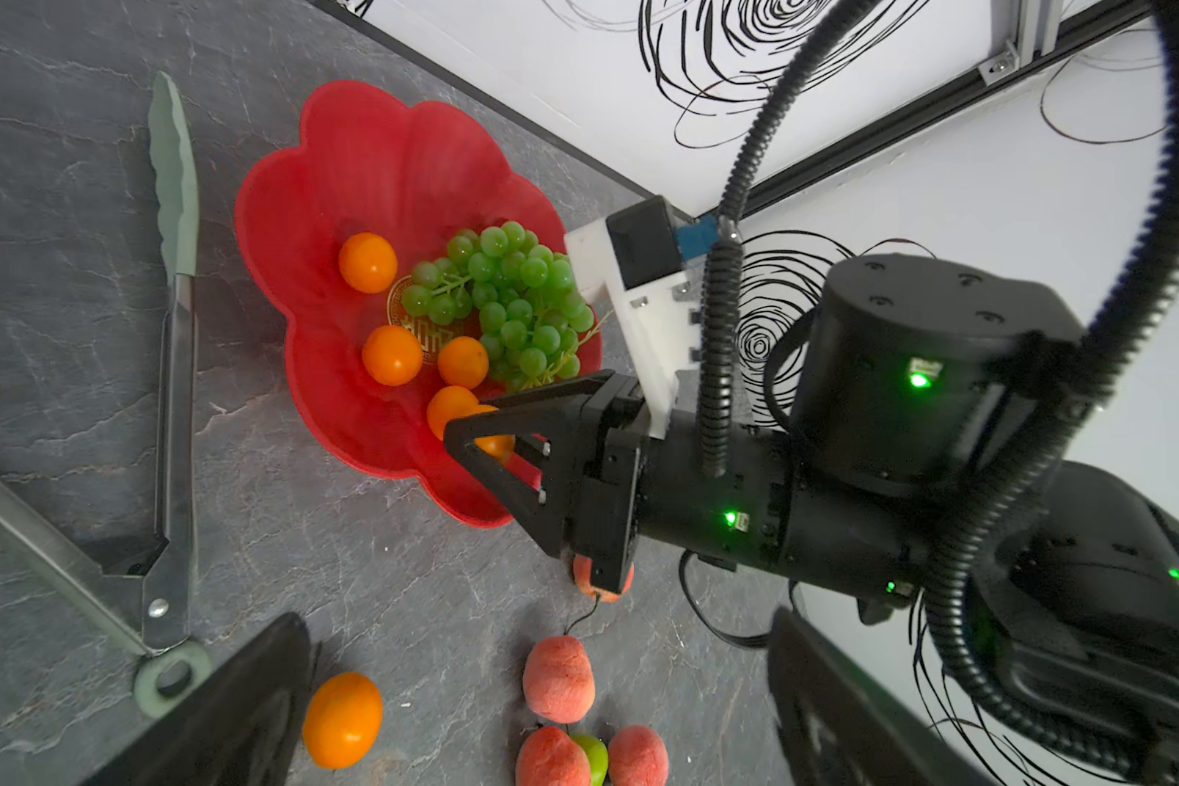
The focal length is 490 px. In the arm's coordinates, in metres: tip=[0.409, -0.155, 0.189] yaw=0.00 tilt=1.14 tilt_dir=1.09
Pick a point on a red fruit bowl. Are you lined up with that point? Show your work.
Red fruit bowl: pixel (392, 169)
Going straight down, the gripper lands at: (225, 633)
Error right in the image ≈ 0.025 m
Error up in the image ≈ 0.246 m
Image right, in the arm's axes = (cos(yaw), sin(yaw)) = (cos(0.00), sin(0.00)) = (1.000, 0.000)
Image up, in the arm's axes = (-sin(yaw), cos(yaw)) = (0.000, 1.000)
Move = error right × image right + error up × image up = 0.025 × (1.000, 0.000) + 0.246 × (0.000, 1.000) = (0.025, 0.246) m
Goal = tip + move = (0.409, -0.155) + (0.025, 0.246) = (0.434, 0.091) m
Distance to move = √(0.025² + 0.246²) = 0.247 m
Lined up (within 0.02 m)? 0.247 ≥ 0.02, so no
